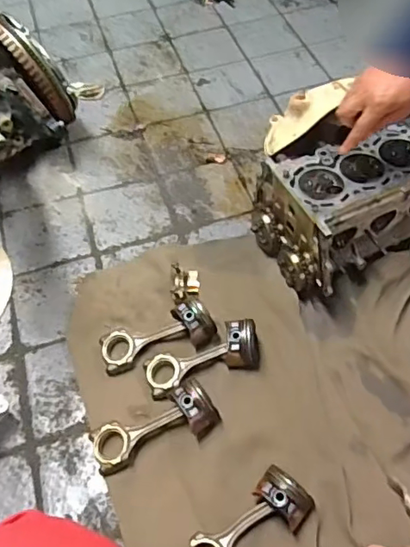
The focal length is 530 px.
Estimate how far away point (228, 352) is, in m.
0.784
